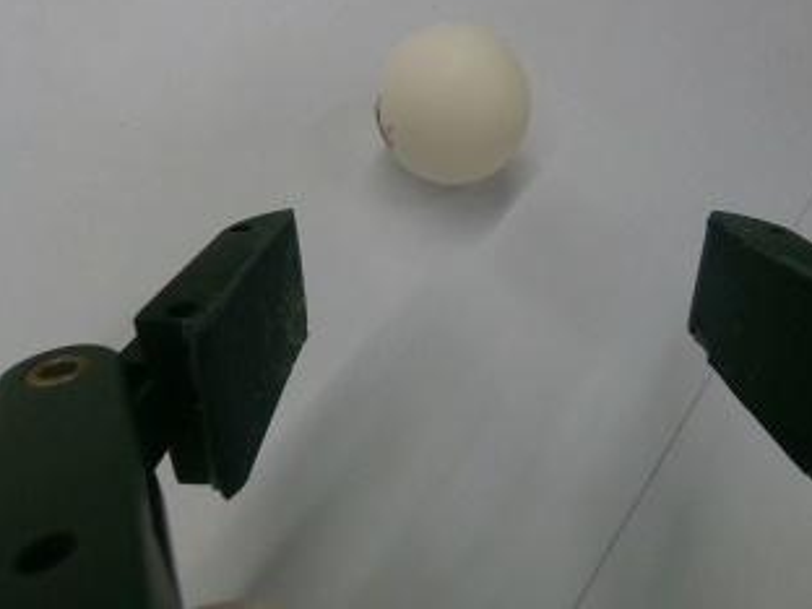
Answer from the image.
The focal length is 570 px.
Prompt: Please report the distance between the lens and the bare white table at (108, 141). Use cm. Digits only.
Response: 15.4

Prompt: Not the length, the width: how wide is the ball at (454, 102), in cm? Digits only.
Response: 3.7

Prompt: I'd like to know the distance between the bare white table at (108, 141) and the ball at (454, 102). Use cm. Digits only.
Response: 9.9

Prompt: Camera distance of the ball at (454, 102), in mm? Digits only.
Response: 129

